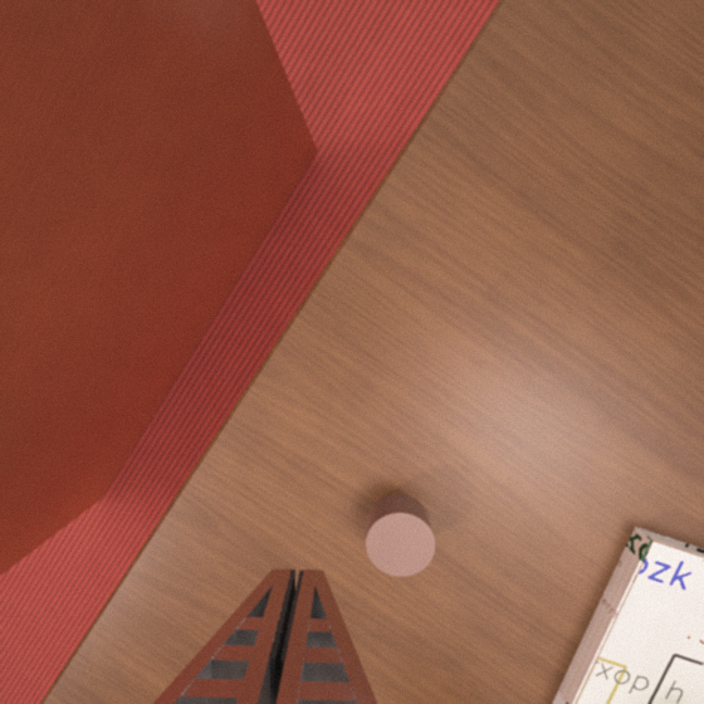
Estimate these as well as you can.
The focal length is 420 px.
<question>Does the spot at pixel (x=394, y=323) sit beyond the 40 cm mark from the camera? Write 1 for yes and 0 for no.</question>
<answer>0</answer>
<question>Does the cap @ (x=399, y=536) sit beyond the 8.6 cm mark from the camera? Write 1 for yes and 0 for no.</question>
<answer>1</answer>
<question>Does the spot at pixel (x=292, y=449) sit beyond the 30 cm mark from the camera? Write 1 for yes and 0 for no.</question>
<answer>0</answer>
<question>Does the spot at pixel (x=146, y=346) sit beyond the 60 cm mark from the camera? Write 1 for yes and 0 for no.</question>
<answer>1</answer>
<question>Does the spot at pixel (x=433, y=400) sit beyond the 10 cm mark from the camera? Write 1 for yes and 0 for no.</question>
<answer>1</answer>
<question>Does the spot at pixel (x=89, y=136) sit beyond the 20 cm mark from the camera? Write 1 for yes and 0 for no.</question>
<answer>1</answer>
